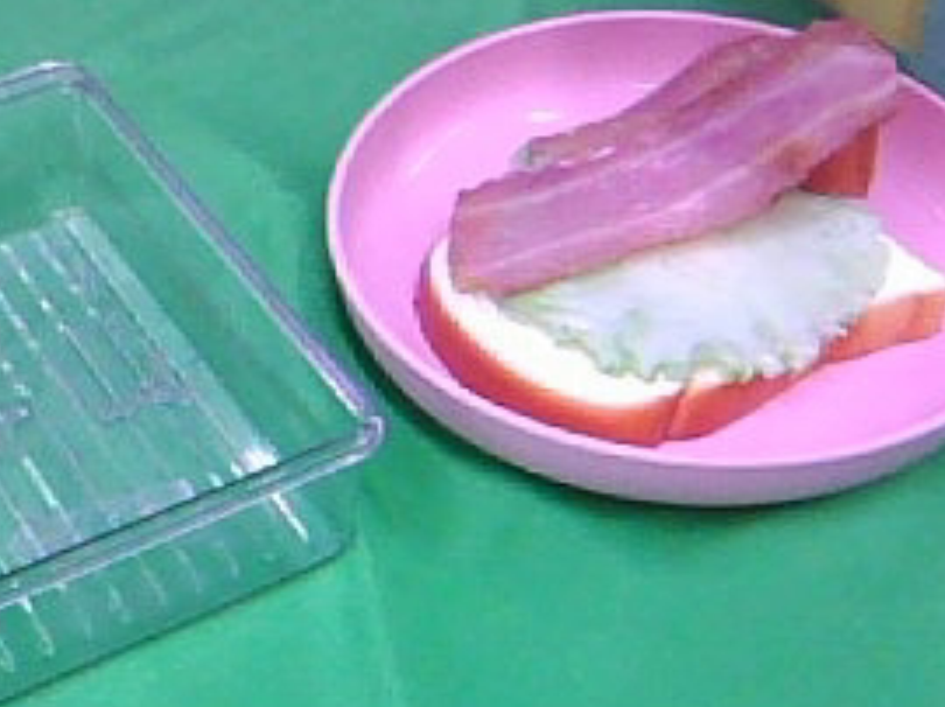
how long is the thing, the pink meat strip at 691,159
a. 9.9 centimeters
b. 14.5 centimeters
b

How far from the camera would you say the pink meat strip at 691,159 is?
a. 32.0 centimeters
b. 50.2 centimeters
b

